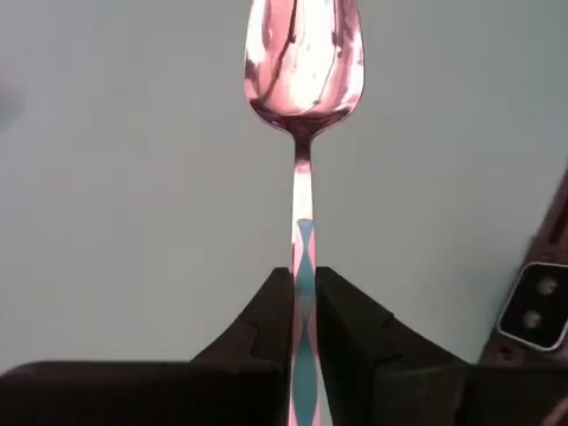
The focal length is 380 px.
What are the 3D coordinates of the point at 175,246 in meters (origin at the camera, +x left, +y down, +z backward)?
(0.065, 0.020, -0.226)

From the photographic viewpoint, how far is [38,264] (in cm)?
22.4

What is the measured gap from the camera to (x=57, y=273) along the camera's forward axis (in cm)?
22.4

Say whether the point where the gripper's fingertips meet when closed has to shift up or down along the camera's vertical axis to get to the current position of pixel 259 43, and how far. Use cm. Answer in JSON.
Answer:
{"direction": "up", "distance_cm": 7.0}

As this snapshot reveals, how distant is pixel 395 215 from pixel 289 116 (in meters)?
0.136

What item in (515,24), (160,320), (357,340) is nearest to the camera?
(357,340)

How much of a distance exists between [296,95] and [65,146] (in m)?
0.186

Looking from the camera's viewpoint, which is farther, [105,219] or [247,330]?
[105,219]

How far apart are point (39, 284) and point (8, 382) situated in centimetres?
22.7

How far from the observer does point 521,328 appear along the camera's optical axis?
0.648ft

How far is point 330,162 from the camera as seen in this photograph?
0.233 meters

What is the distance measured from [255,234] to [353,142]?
3.20 inches

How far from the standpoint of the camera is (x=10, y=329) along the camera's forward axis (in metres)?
0.219

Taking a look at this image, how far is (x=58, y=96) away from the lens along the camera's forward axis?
23.8 centimetres

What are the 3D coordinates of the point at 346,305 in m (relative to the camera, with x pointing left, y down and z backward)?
(-0.013, 0.019, -0.081)

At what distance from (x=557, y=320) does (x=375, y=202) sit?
103 mm

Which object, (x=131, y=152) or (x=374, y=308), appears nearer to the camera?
(x=374, y=308)

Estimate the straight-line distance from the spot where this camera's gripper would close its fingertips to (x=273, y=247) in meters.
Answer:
0.117

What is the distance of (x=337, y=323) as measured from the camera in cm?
7.6

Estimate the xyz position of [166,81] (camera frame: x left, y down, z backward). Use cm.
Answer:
(7.5, -8.4, -23.9)

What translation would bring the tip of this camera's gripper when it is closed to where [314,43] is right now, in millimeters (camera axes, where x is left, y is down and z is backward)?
(-4, -70, -3)

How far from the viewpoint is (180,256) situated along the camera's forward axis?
22.5cm

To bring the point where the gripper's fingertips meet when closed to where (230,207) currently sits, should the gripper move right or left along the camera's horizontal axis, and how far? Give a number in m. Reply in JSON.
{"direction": "left", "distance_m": 0.037}

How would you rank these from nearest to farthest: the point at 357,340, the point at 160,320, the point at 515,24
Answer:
the point at 357,340
the point at 160,320
the point at 515,24

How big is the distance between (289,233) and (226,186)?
4.7cm

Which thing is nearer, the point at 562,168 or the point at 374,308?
the point at 374,308

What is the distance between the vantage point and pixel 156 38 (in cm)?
24.3
